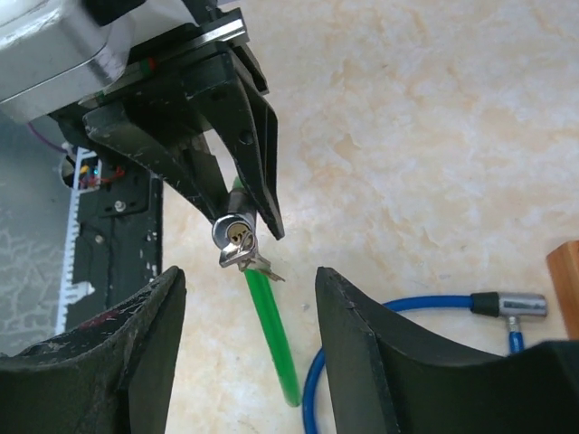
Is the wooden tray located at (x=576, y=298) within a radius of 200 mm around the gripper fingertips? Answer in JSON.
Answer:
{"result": false}
